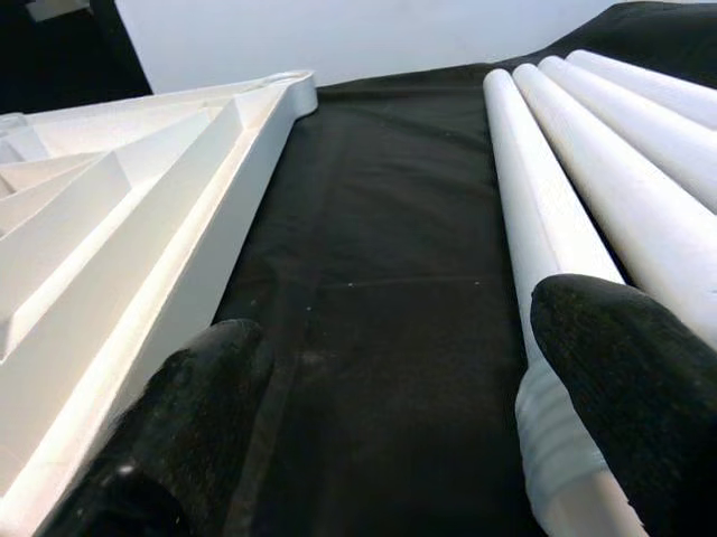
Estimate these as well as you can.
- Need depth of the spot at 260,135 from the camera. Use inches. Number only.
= 12.1
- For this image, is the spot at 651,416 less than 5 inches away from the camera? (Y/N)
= Y
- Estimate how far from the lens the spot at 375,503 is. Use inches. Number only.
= 5.2
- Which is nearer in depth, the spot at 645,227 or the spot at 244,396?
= spot at 244,396
